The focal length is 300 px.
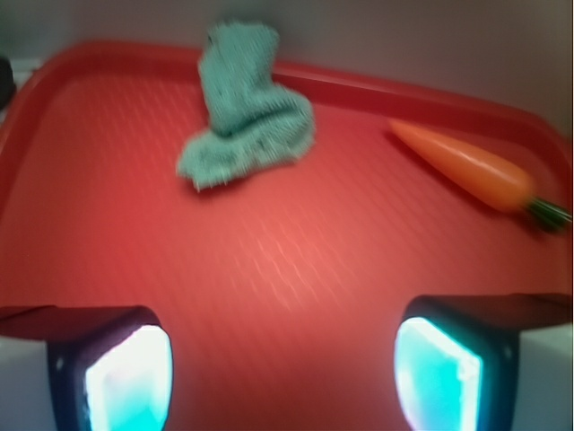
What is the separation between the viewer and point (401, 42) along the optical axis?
0.634ft

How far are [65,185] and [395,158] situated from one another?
228 mm

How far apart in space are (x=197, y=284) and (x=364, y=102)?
0.561ft

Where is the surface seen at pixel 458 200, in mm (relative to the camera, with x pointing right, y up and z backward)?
(130, 13, -201)

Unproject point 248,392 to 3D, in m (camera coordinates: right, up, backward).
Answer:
(-0.013, -0.097, -0.162)

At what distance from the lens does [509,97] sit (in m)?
0.205

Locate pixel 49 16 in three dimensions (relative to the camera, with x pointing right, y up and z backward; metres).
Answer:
(-0.168, 0.153, -0.198)

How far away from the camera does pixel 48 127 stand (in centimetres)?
20.3

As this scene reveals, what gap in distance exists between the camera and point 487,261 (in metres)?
0.190

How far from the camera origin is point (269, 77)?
0.198m

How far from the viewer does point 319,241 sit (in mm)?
189

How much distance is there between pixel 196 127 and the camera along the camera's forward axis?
8.16 inches

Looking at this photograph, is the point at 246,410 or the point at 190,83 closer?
the point at 246,410

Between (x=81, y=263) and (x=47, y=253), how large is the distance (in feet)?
0.081

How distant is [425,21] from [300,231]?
0.523 feet

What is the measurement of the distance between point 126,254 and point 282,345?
11.0cm

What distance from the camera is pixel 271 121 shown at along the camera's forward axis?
189mm

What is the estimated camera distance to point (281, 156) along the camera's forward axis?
19.7 centimetres

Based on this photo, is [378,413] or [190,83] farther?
[190,83]

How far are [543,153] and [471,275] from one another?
0.123 m
